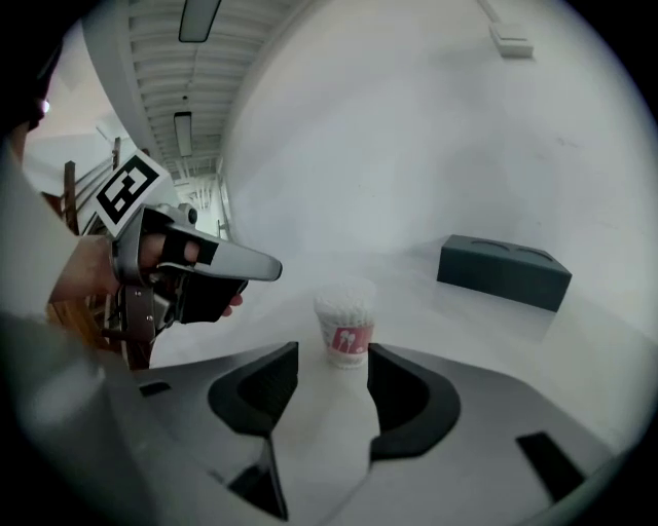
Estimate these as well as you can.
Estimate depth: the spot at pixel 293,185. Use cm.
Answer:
Roughly 75 centimeters.
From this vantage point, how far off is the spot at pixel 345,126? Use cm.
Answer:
The camera is 44 centimeters from the spot at pixel 345,126.
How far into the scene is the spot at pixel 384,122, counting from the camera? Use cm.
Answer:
It's about 35 centimeters away.
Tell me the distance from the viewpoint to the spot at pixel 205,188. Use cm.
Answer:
Around 246 centimeters.
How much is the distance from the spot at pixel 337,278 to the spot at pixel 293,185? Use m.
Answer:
roughly 0.64 meters
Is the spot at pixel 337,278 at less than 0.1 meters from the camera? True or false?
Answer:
False
